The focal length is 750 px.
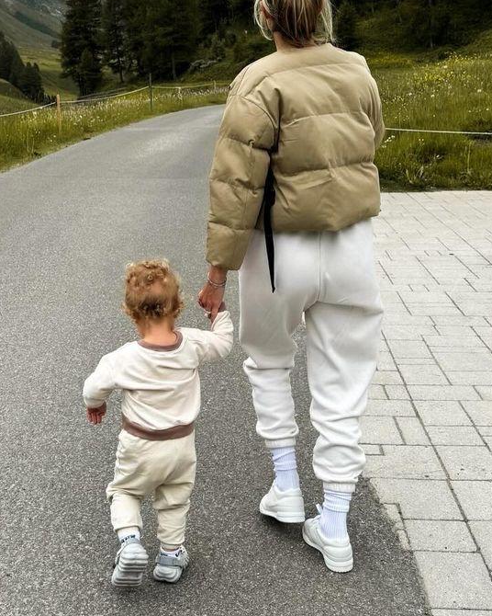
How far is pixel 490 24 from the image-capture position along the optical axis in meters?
48.7

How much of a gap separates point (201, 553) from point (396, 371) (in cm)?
203

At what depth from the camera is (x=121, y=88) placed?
64.3 meters

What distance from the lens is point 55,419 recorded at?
4.09 meters

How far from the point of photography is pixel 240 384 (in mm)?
4614

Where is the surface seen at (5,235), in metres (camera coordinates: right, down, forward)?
(-2.68, -0.81, 8.25)

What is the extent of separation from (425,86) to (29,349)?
14.2 metres

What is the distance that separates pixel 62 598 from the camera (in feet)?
9.07

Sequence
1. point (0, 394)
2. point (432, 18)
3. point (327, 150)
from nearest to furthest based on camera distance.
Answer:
1. point (327, 150)
2. point (0, 394)
3. point (432, 18)

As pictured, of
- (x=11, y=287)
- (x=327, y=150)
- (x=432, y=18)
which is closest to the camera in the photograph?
(x=327, y=150)

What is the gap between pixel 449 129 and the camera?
494 inches

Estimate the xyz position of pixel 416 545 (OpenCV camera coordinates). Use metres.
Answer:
(0.65, 0.89, 3.05)

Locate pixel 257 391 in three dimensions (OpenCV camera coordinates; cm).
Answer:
(4, 32, 306)

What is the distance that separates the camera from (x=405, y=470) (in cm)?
356

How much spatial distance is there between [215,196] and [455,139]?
33.8 feet

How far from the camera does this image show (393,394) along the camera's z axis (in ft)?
14.3

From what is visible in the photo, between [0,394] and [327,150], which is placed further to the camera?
[0,394]

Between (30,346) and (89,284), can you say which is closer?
(30,346)

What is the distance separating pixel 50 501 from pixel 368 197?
1886 mm

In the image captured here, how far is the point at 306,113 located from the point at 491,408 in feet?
7.40

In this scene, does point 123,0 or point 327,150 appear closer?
point 327,150

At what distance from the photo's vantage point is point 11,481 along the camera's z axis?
349 cm

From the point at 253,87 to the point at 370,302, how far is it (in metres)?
0.89
